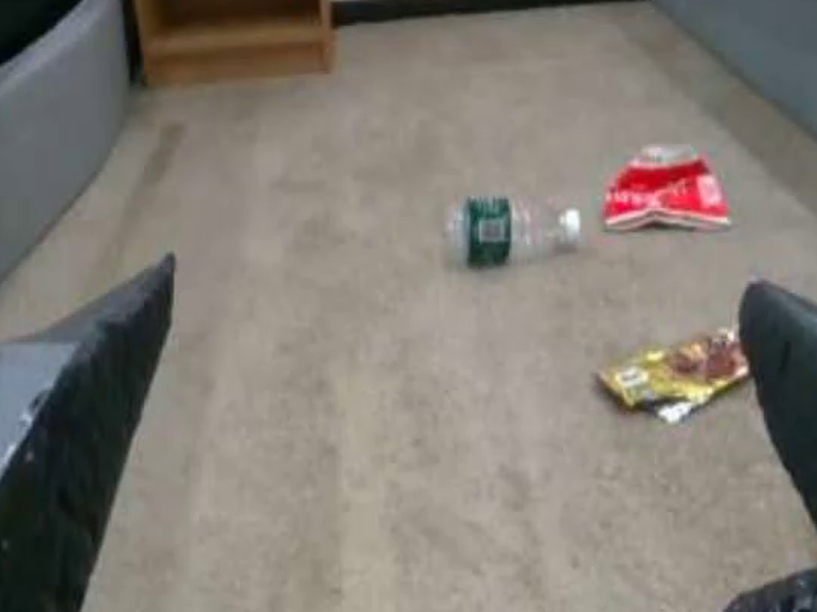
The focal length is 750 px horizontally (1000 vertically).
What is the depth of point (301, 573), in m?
0.614
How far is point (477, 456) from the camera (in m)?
0.708
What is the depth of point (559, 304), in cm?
89.2
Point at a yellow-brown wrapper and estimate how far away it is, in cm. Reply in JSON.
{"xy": [676, 371], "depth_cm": 76.5}
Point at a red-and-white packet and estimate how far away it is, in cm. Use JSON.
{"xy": [665, 189], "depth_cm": 103.3}
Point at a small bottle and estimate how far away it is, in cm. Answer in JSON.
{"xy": [512, 230], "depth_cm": 95.1}
